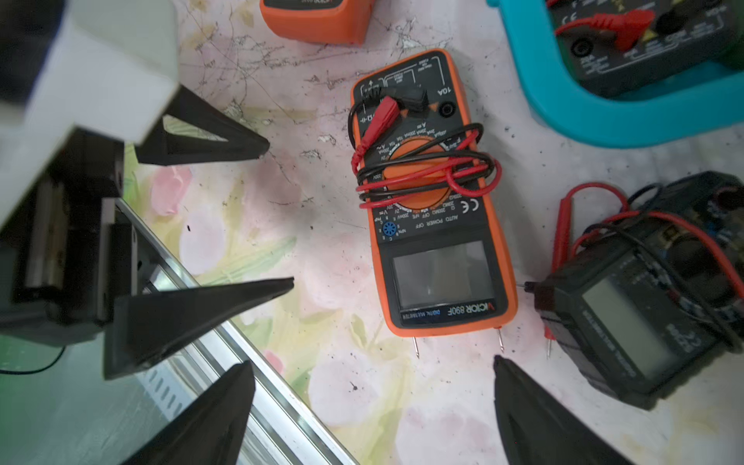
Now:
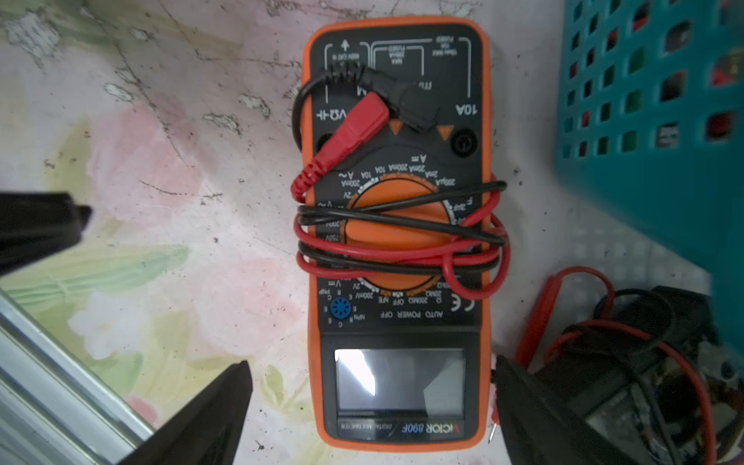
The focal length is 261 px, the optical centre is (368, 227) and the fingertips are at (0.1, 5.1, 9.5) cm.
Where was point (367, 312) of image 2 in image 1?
[406, 226]
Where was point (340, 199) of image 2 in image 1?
[379, 162]
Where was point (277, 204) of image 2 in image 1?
[345, 195]
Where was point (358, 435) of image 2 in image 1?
[416, 322]
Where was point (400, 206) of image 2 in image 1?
[414, 152]
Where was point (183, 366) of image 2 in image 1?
[297, 323]
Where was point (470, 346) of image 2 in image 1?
[485, 237]
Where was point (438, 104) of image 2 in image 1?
[425, 93]
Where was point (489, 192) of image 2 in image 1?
[469, 130]
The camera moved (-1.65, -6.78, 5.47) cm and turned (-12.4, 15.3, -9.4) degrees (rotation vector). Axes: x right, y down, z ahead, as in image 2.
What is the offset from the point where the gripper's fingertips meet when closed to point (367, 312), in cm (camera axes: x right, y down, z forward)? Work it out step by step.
Same point in image 1: (406, 226)
Lens distortion: small
Without the rotation = (406, 226) rotated by (12.4, -15.3, 9.4) degrees = (340, 169)
Disparity in y = 169 - 312 = -143 px
Pixels from centre = 169 - 227 = -58 px
Depth = (focal length * move down - pixels from centre * move ahead) / disparity = (261 * (-6.78) - (-58) * 5.47) / (-143) = (-1769.58 - (-317.26)) / (-143) = -1452.32 / (-143) = 10.2 cm
Right of the camera ≈ 0.0 cm
Down from the camera ≈ 3.1 cm
From the fingertips = (right, down, depth) - fingertips = (0.0, 3.1, 10.2) - (0.1, 5.1, 9.5) = (-0.1, -2.0, 0.7) cm
Between the fingers? maybe
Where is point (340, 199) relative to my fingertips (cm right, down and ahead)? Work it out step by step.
Same point in image 1: (379, 162)
Lens distortion: small
Without the rotation = (379, 162) rotated by (12.4, -15.3, 9.4) degrees = (323, 92)
Disparity in y = 92 - 199 = -107 px
Pixels from centre = 92 - 227 = -135 px
Depth = (focal length * move down - pixels from centre * move ahead) / disparity = (261 * (-6.78) - (-135) * 5.47) / (-107) = (-1769.58 - (-738.45)) / (-107) = -1031.13 / (-107) = 9.6 cm
Right of the camera = (x - centre x) * depth / focal length = (340 - 368) * 9.6 / 261 = -1.0 cm
Down from the camera = (y - centre y) * depth / focal length = (199 - 227) * 9.6 / 261 = -1.0 cm
From the fingertips = (right, down, depth) - fingertips = (-1.0, -1.0, 9.6) - (0.1, 5.1, 9.5) = (-1.1, -6.1, 0.1) cm
Between the fingers? no
